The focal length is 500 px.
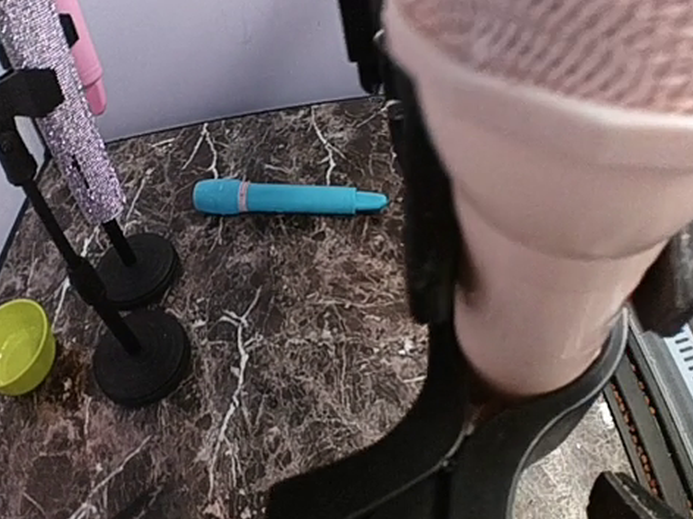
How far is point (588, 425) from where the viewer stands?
39.5 cm

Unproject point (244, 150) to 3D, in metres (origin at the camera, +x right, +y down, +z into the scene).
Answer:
(-0.148, -0.157, 0.707)

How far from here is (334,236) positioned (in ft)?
1.90

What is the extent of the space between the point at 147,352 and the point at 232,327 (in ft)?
0.30

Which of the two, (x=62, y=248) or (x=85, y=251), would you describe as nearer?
(x=62, y=248)

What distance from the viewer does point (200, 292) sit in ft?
1.78

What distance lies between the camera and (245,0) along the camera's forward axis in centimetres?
70.1

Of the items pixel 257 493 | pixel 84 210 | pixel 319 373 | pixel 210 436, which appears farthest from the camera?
pixel 319 373

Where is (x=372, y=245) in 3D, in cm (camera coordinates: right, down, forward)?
(2.9, -1.6, 56.2)

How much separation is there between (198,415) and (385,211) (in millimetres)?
314

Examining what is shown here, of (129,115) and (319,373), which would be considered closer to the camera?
(319,373)

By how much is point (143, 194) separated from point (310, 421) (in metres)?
0.42

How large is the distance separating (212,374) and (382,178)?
324 mm

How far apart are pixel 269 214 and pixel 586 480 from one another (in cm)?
45.5

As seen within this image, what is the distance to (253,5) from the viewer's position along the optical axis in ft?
2.32

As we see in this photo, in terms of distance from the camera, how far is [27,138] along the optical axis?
2.451ft

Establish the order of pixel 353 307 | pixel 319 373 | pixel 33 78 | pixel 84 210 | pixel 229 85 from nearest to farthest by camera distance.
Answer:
pixel 33 78 → pixel 84 210 → pixel 319 373 → pixel 353 307 → pixel 229 85

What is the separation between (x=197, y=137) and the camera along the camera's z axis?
747 millimetres

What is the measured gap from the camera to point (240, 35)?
2.444 feet

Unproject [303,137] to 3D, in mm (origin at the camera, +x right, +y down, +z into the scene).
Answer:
(-64, -177, 715)

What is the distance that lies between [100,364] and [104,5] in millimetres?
560

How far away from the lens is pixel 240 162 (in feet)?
2.27

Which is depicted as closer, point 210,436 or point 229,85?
point 210,436
